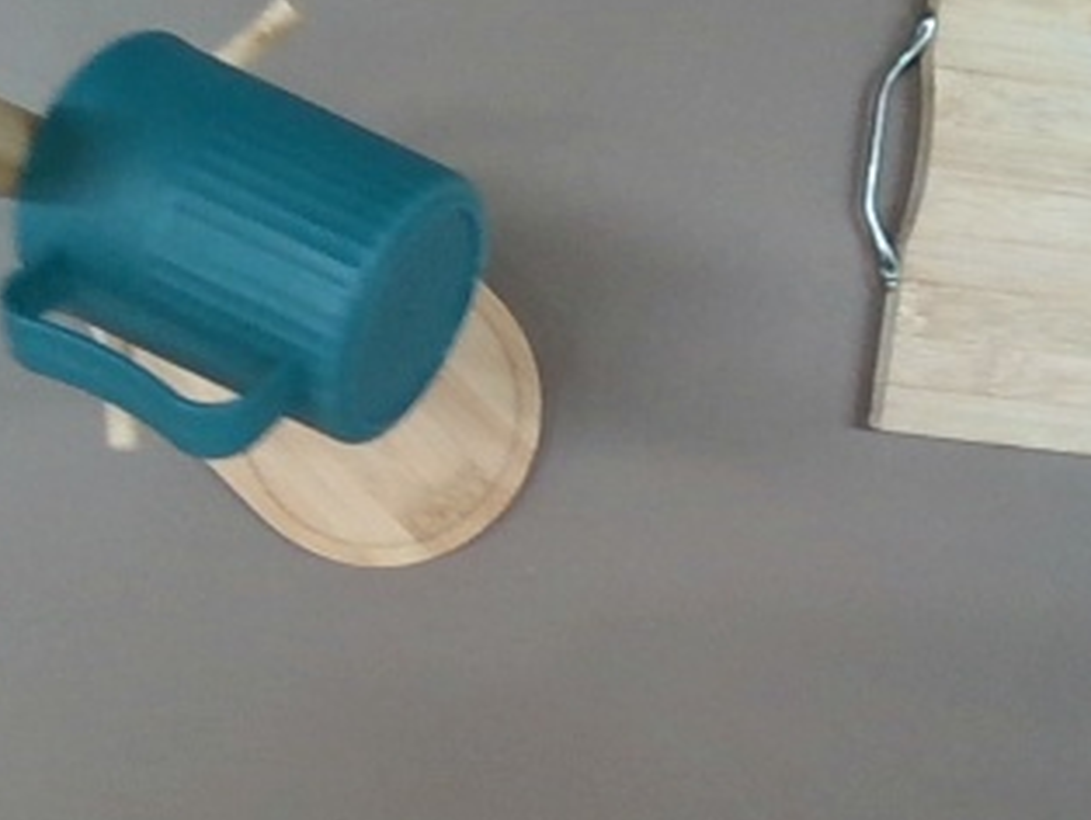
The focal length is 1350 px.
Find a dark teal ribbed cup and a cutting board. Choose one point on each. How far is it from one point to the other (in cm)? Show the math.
Dark teal ribbed cup: pixel (206, 217), depth ≈ 32.6 cm
Cutting board: pixel (1019, 338), depth ≈ 58.9 cm
Difference across the image ≈ 28.3 cm
Depth difference = 58.9 - 32.6 = 26.3 cm
Straight-line distance = sqrt(difference across the image^2 + depth difference^2) = sqrt(28.3^2 + 26.3^2) = 38.6 cm
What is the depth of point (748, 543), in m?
0.61
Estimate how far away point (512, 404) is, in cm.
58.2
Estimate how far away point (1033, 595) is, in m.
0.62
